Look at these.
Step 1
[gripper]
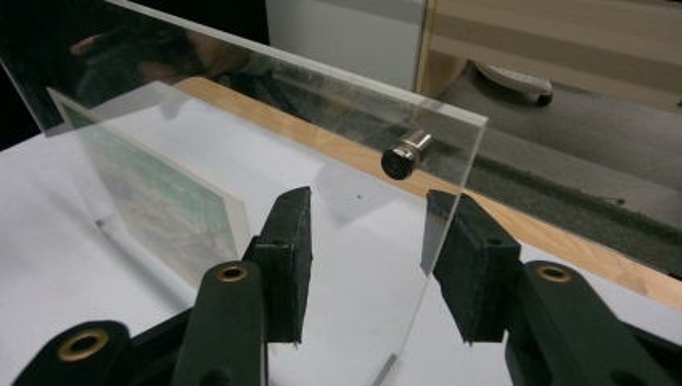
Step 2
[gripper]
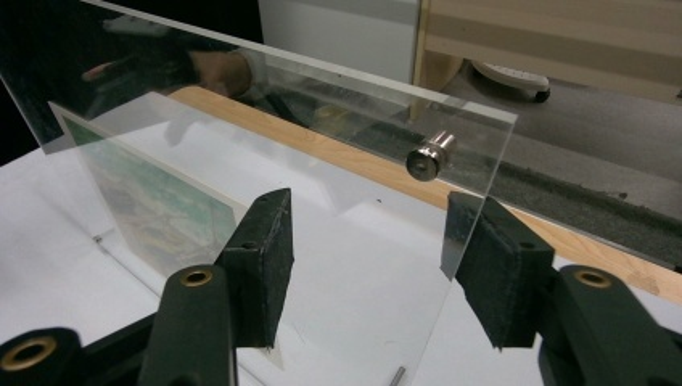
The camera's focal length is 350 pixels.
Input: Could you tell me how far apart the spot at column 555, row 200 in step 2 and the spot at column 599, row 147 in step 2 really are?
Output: 38.8 cm
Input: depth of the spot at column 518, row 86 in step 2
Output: 156.4 cm
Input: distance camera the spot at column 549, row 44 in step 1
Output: 108.1 cm
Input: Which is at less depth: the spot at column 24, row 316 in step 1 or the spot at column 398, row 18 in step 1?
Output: the spot at column 24, row 316 in step 1
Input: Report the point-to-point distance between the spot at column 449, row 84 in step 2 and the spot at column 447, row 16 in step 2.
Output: 55.6 cm
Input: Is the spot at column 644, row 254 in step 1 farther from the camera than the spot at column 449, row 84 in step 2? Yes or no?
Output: no
